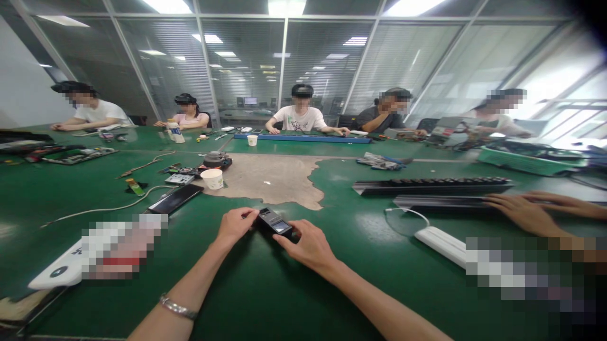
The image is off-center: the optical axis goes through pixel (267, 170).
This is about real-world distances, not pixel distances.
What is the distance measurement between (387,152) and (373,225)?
113.9cm

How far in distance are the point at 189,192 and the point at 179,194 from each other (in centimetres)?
3.1

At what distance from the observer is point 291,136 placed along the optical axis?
1226mm

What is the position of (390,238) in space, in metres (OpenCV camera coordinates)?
(0.327, 0.242, 0.391)

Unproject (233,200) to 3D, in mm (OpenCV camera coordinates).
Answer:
(-119, 138, 504)

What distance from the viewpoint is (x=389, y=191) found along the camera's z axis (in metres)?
0.552

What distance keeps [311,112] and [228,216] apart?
1.717m

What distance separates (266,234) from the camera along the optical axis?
395mm

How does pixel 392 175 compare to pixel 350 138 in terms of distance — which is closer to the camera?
pixel 392 175

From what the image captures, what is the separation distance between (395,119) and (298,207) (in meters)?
2.067

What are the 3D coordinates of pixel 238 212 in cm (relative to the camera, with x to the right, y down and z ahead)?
(-7.2, 13.7, 35.7)

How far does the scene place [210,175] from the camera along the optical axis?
20.96 inches

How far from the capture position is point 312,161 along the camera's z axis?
0.848 m

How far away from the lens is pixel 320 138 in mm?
1212

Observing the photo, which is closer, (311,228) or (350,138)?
(311,228)

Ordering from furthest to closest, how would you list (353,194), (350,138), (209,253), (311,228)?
(350,138) > (353,194) > (311,228) > (209,253)

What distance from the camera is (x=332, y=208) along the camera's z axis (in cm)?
48.5

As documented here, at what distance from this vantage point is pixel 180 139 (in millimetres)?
1119

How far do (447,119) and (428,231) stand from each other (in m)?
1.606

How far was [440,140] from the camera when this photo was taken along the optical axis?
130.6 cm

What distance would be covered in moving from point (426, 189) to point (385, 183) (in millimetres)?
145

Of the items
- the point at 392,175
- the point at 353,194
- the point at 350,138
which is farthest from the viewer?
the point at 350,138
